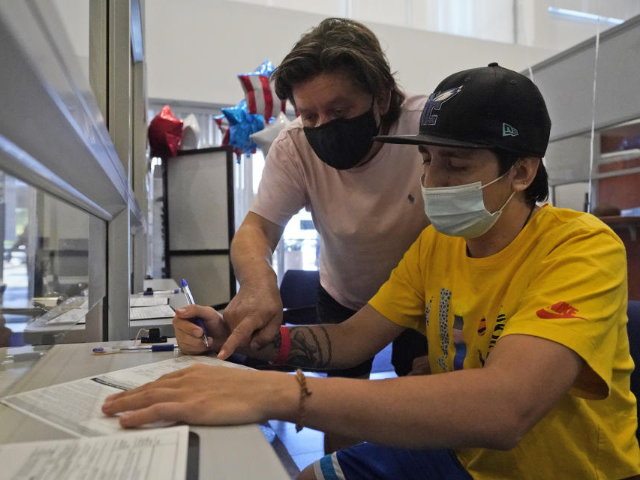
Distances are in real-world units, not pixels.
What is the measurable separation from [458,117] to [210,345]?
0.59 metres

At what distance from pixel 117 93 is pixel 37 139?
105 cm

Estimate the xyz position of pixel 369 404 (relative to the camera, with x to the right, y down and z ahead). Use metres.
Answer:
(0.06, 0.20, 0.59)

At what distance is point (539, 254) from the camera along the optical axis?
805 millimetres

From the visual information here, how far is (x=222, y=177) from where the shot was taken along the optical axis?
3370mm

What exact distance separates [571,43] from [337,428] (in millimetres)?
6583

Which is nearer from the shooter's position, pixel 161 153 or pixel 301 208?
pixel 301 208

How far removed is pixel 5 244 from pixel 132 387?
0.29 m

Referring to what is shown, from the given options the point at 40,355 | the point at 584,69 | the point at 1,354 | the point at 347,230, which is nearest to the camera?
the point at 1,354

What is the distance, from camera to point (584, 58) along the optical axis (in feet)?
9.55

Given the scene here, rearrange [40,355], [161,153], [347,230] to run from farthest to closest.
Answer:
1. [161,153]
2. [347,230]
3. [40,355]

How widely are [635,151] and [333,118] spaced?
2306mm

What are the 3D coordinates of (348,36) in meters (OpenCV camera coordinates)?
(0.07, -0.48, 1.16)

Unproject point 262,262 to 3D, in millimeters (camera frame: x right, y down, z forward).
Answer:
(-133, 52, 1153)

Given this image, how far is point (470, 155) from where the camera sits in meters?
0.87

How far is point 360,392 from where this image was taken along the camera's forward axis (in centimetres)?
60

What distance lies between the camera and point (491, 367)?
634 millimetres

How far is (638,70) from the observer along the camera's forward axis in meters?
2.53

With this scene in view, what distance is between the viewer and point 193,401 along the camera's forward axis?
0.51 meters

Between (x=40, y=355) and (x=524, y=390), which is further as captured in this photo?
(x=40, y=355)

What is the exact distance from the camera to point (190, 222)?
348 centimetres

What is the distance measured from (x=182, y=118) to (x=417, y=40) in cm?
264

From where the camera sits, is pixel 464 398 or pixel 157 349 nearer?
pixel 464 398
